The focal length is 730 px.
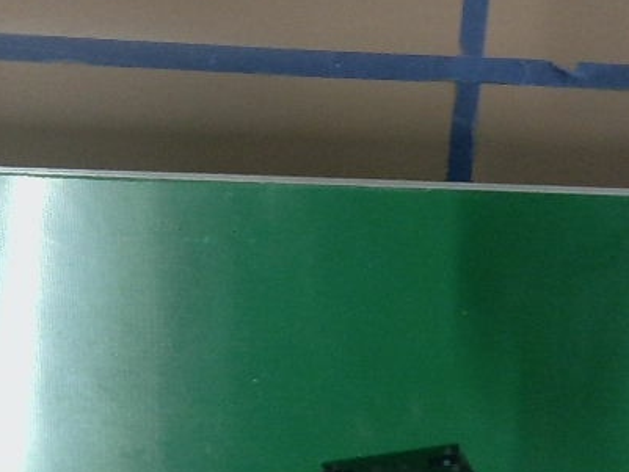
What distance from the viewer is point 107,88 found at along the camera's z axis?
29.5 cm

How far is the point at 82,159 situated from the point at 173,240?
0.295 feet

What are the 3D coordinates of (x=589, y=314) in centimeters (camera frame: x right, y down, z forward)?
(8.8, 2.5, 22.9)

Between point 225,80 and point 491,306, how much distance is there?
0.14 m

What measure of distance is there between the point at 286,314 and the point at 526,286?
7.7cm

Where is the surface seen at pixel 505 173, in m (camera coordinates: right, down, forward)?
(0.077, -0.025, 0.293)

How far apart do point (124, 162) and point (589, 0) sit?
19.3cm

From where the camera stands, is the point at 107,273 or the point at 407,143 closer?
the point at 107,273

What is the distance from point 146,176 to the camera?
229 mm

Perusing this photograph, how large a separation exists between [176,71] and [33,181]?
3.36 inches

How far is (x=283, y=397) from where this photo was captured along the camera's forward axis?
9.31 inches

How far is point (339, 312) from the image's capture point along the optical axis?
0.23 m

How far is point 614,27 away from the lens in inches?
11.16

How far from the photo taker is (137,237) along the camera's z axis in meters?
0.23

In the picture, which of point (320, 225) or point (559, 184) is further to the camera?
point (559, 184)

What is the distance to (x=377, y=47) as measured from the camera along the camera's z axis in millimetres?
289

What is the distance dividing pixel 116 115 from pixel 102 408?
0.392 ft

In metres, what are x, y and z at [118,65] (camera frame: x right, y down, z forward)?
(-0.077, -0.067, 0.294)

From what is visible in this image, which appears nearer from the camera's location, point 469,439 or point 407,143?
point 469,439

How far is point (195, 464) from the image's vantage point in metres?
0.24

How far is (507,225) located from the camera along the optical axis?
0.23 metres
